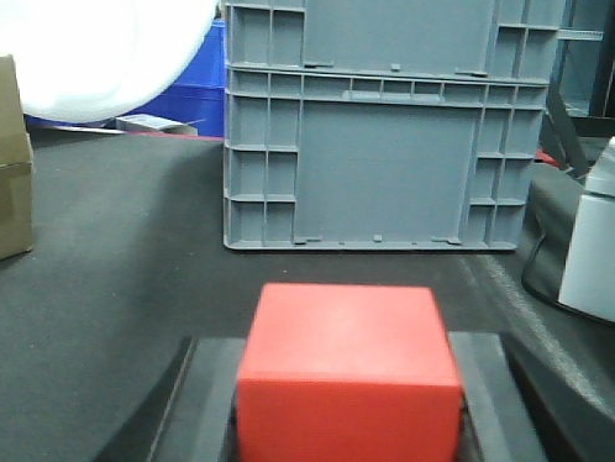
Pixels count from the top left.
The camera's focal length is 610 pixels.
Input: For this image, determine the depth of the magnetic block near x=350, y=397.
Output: It's about 3.6 inches away.
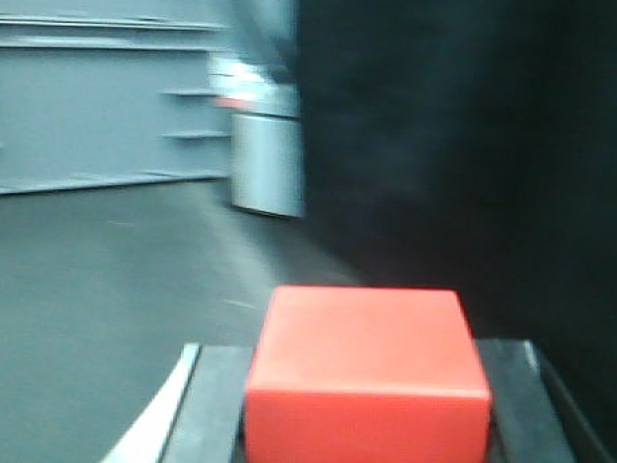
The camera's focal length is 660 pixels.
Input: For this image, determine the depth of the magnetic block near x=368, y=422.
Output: It's about 3.4 inches away.
